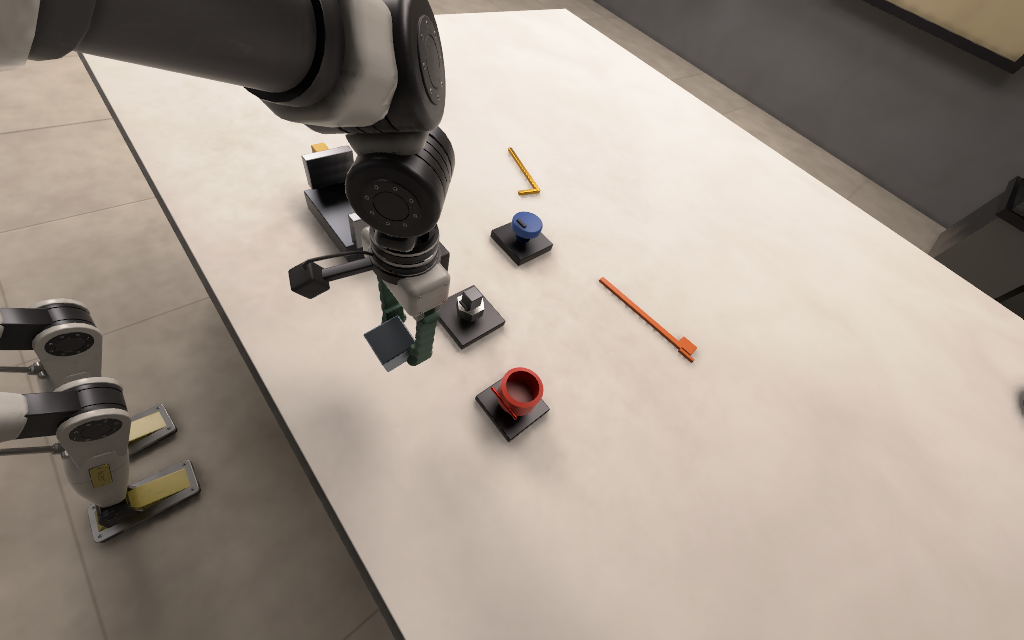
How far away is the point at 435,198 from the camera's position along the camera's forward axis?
0.287 metres

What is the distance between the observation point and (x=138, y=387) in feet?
3.949

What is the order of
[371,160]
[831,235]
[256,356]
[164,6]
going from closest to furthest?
[164,6] < [371,160] < [256,356] < [831,235]

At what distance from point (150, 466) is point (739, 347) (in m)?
1.579

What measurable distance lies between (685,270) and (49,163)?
2.465m

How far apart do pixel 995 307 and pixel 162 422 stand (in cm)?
249.9

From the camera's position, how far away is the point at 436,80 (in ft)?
0.821

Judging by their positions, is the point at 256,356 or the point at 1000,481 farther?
the point at 1000,481

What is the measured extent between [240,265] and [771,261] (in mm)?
1225

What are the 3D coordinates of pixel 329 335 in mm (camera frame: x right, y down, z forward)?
(-303, 26, 642)

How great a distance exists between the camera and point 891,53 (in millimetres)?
2916

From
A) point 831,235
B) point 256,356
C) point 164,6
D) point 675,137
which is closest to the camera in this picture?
point 164,6

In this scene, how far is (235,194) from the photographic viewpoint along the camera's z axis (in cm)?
76.4

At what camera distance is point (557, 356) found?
71.8 cm

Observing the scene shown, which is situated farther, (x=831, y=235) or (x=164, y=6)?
(x=831, y=235)

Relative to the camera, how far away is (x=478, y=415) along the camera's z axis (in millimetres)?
622

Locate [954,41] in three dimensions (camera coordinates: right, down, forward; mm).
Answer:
(2938, -1849, 2572)

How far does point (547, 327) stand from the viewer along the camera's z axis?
750 mm

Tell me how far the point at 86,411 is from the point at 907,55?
187.64 inches

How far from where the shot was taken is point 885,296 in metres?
1.062

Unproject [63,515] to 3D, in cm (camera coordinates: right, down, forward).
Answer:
(-115.9, 50.5, 100.1)

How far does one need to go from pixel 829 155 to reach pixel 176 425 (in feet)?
15.613

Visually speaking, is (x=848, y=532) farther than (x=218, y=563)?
No
